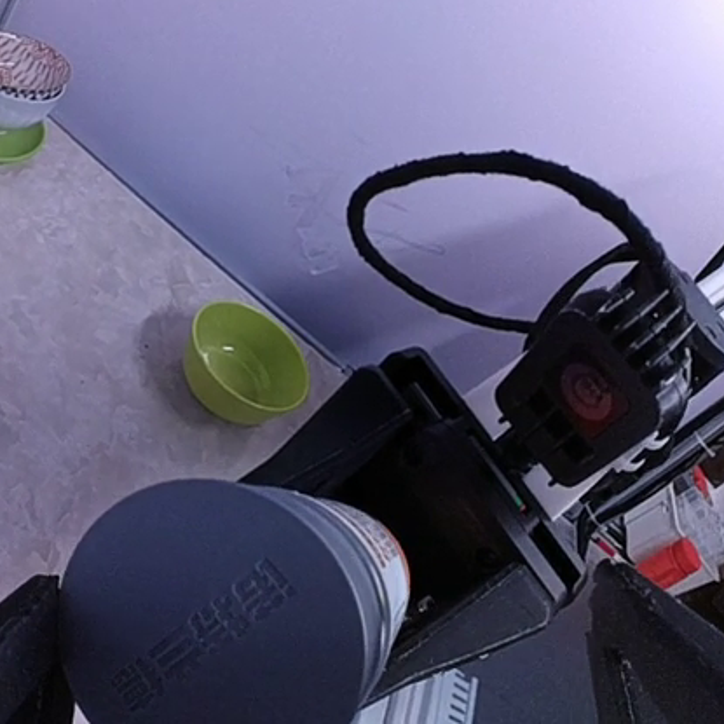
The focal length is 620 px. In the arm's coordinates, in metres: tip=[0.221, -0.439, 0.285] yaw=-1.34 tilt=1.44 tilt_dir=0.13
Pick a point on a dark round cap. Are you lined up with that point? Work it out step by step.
Dark round cap: at (210, 609)
Spot straight below the gripper: (330, 611)
Error right in the picture ≈ -0.022 m
Error up in the picture ≈ -0.007 m
Picture right, in the arm's axes = (cos(yaw), sin(yaw)) = (cos(-1.34), sin(-1.34)) = (0.229, -0.973)
Picture up, in the arm's axes = (-sin(yaw), cos(yaw)) = (0.973, 0.229)
Move = error right * picture right + error up * picture up = -0.022 * (0.229, -0.973) + (-0.007) * (0.973, 0.229) = (-0.012, 0.020) m
Target = tip + move = (0.221, -0.439) + (-0.012, 0.020) = (0.209, -0.419) m
Distance to move = sqrt((-0.012)^2 + 0.020^2) = 0.023 m
Lined up (within 0.02 m)? 0.023 >= 0.02, so no
